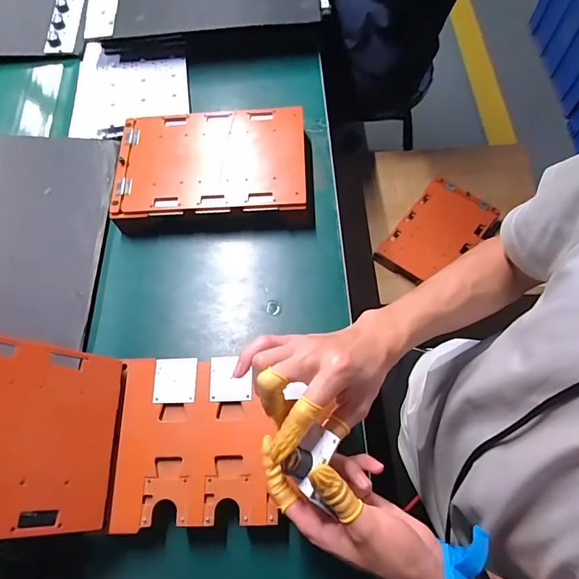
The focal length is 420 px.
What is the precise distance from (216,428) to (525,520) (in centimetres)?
28.1

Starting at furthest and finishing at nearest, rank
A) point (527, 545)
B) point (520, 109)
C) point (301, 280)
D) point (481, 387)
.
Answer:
point (520, 109)
point (301, 280)
point (481, 387)
point (527, 545)

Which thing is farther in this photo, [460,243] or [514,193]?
[514,193]

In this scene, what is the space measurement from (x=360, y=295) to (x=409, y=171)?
1.063 ft

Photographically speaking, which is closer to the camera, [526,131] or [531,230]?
[531,230]

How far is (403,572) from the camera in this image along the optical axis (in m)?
0.28

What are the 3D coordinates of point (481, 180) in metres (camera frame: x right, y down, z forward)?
(0.441, -0.248, 0.980)

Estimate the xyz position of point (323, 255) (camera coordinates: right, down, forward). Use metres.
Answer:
(0.044, -0.042, 0.539)

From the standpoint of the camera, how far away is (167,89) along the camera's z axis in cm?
64.8

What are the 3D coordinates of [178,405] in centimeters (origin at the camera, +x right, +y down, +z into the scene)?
(-11.6, 12.2, 42.8)

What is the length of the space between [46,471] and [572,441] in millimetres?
409

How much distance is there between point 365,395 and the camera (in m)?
0.33

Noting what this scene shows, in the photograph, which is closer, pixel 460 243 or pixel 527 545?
pixel 527 545

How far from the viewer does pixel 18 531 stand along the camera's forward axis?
32.1 cm

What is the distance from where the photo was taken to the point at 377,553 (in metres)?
0.28

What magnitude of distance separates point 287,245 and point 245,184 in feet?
0.31

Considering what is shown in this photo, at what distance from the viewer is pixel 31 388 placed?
0.36 meters

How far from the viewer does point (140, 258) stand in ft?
1.80

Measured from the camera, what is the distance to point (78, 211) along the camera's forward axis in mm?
574

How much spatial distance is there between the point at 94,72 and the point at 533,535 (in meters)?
0.81

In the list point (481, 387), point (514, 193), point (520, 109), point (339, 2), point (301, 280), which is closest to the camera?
point (481, 387)

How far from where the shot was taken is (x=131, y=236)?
56.3 centimetres

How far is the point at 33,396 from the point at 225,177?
33.1 cm
